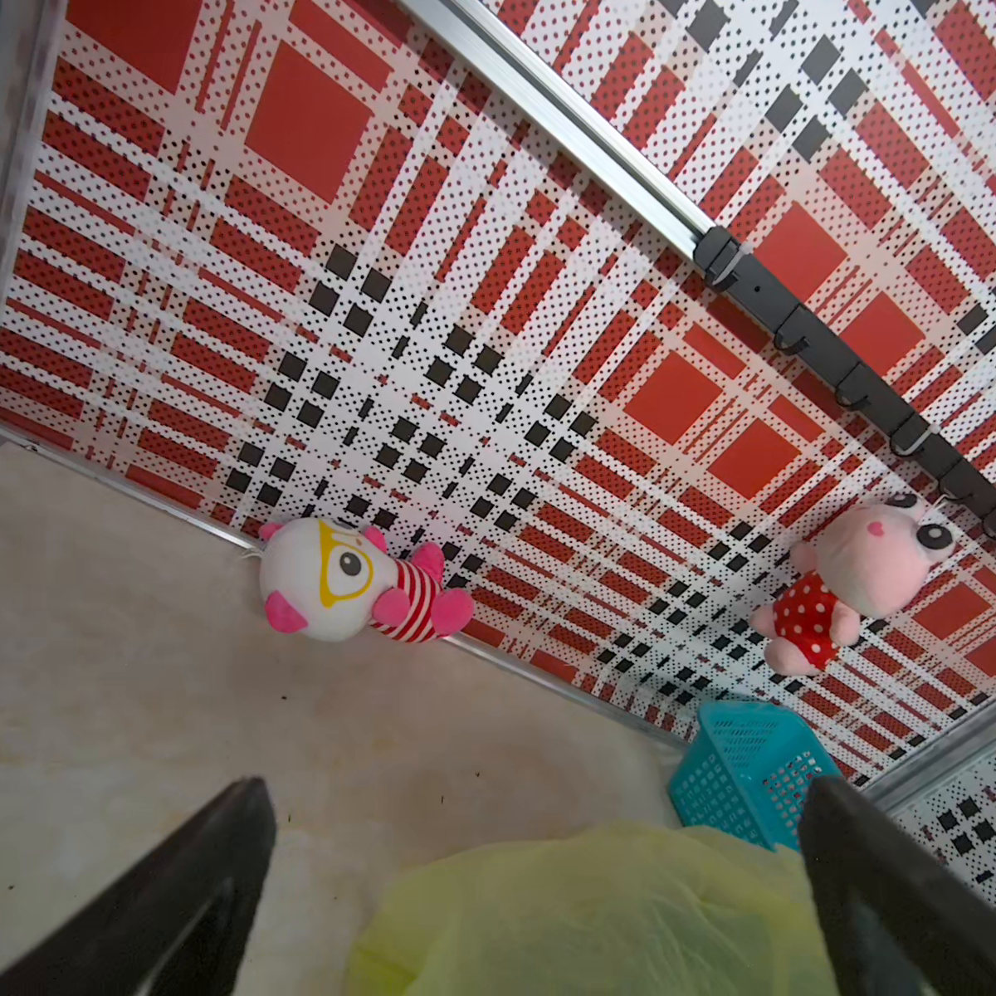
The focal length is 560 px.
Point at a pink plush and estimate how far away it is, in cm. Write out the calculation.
Pixel: (876, 554)
Endpoints: (768, 640), (920, 520)
Size in the image = sqrt((920 - 768)^2 + (640 - 520)^2) = 194 px
Physical size: about 18.5 cm
Distance from the camera = focal length * physical size / size in the image = 560 * 18.5 / 194 = 53.4 cm
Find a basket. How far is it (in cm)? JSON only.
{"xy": [754, 762], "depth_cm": 77.9}
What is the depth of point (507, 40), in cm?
35.7
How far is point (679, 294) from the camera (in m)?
0.481
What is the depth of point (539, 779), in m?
0.563
